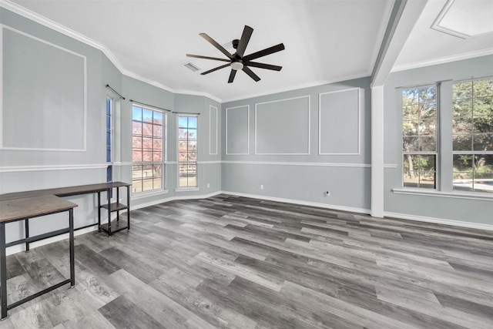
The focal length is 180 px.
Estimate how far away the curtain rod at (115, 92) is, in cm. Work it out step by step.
Opposite edges: (105, 84), (124, 99)
Actual size: about 45.5 cm
Size in pixels = sqrt((124 - 105)^2 + (99 - 84)^2) = 24 px
Depth = focal length * actual size / size in pixels = 180 * 45.5 / 24 = 341.2 cm
